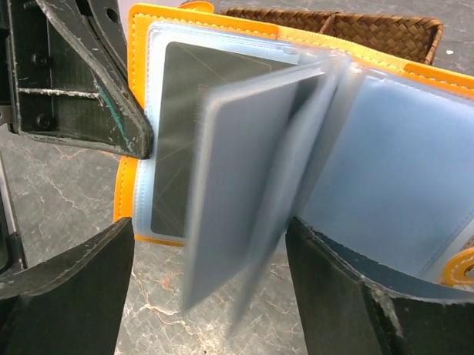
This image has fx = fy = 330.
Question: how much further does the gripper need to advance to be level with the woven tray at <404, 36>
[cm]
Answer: 25.4

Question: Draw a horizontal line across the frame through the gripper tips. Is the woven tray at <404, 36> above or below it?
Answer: above

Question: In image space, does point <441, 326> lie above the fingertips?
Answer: no

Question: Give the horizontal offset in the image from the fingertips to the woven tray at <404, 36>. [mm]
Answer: 199 right

